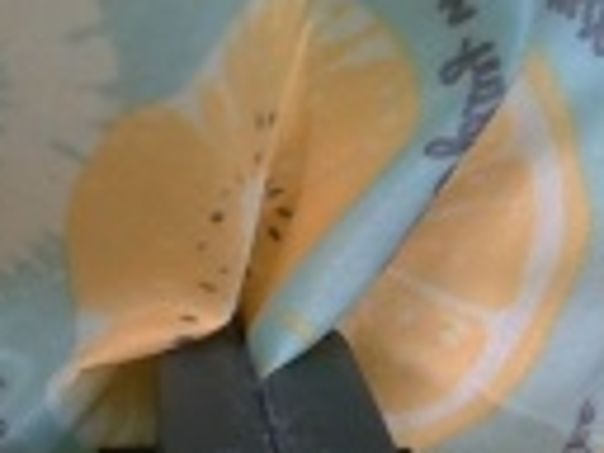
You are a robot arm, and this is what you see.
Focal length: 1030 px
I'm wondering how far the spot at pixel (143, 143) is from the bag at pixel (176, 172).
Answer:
Just about 0.5 inches.
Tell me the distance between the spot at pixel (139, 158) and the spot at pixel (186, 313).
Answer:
About 0.6 inches.
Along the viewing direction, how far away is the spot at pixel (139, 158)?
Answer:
Its depth is about 3.7 inches.
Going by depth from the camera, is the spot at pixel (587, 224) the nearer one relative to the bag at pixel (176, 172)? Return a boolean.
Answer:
false
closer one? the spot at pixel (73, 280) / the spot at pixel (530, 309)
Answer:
The spot at pixel (73, 280) is closer.
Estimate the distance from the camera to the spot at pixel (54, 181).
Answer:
Around 3.8 inches.
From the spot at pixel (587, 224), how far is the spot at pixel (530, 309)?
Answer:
About 0.4 inches.
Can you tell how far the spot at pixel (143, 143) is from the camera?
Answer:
It's 4.0 inches away.
